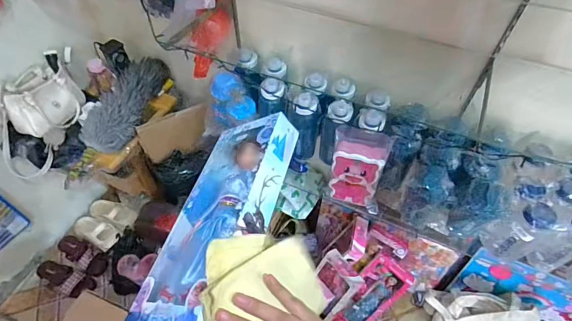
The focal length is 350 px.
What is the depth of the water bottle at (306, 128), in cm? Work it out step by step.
Edges: (308, 91), (299, 159)
Actual span ≈ 18.7 cm
Apparent span = √((308 - 299)² + (159 - 91)²) = 69 px
Distance = focal length × actual span / apparent span = 350 × 18.7 / 69 = 94.9 cm
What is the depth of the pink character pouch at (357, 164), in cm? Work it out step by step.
Edges: (366, 130), (348, 203)
Actual span ≈ 19.5 cm
Apparent span = √((366 - 348)² + (203 - 130)²) = 75 px
Distance = focal length × actual span / apparent span = 350 × 19.5 / 75 = 91.0 cm
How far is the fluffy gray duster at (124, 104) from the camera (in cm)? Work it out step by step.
Edges: (152, 56), (95, 150)
Actual span ≈ 37.0 cm
Apparent span = √((152 - 95)² + (150 - 56)²) = 110 px
Distance = focal length × actual span / apparent span = 350 × 37.0 / 110 = 117.7 cm
